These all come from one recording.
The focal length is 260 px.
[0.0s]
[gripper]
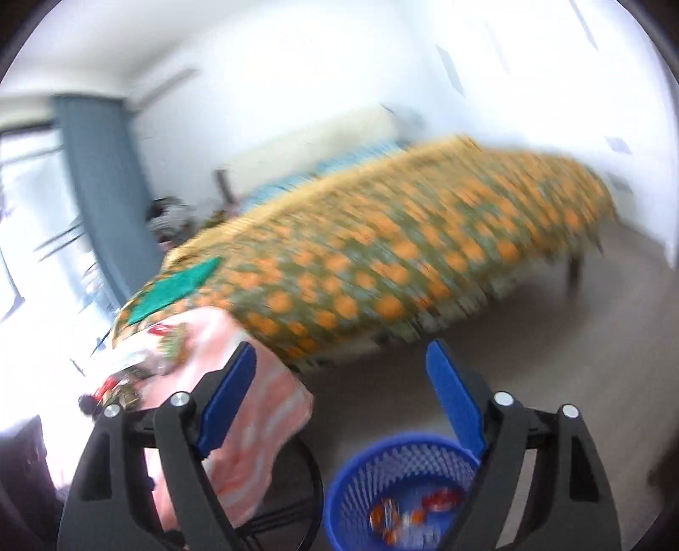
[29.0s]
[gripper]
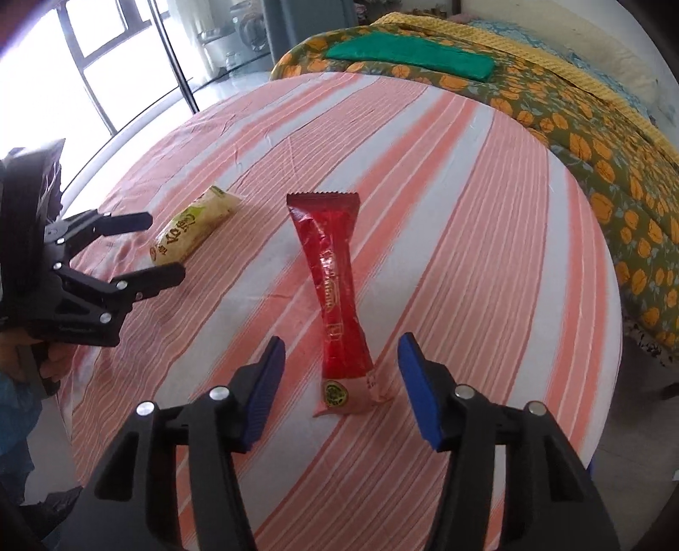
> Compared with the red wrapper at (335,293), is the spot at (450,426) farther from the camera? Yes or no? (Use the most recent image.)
no
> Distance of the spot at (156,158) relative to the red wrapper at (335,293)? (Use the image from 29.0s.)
It comes to 38.3 cm.
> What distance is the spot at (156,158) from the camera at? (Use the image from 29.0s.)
Maybe 29.7 cm.
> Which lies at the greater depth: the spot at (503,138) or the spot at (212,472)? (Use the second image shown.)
The spot at (503,138) is more distant.
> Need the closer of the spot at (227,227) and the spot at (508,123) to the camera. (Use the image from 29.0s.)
The nearer one is the spot at (227,227).
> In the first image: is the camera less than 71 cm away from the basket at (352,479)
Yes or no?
yes
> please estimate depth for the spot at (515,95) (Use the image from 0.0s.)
The camera is 113.9 cm from the spot at (515,95).
